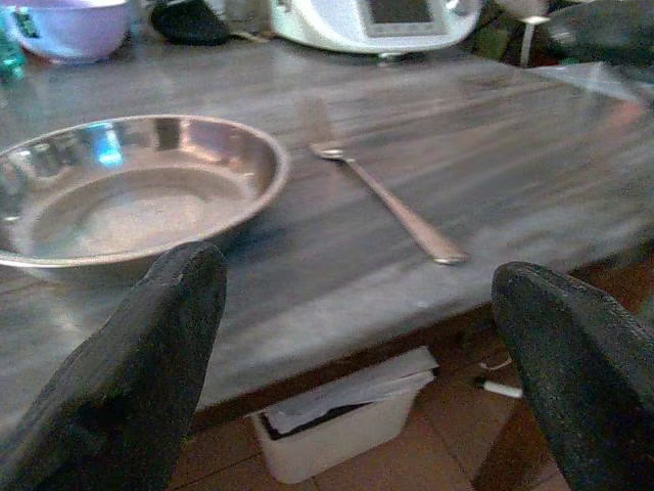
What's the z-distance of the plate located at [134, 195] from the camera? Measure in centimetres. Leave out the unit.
22.9
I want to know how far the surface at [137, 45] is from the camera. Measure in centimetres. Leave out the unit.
53.8
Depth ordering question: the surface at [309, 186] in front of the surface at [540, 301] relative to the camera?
No
